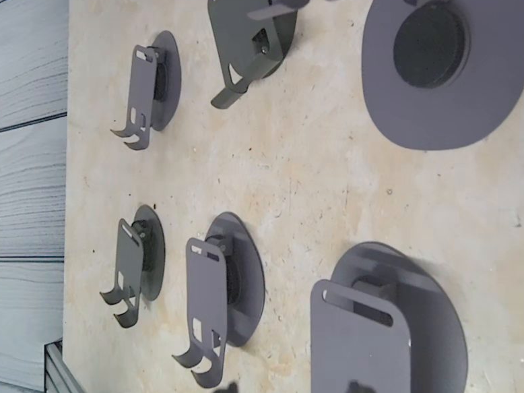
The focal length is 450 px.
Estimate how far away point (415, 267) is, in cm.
20.3
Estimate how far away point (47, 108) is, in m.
0.727
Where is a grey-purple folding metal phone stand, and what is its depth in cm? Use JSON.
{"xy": [386, 335], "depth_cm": 19.0}
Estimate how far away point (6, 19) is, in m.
0.692
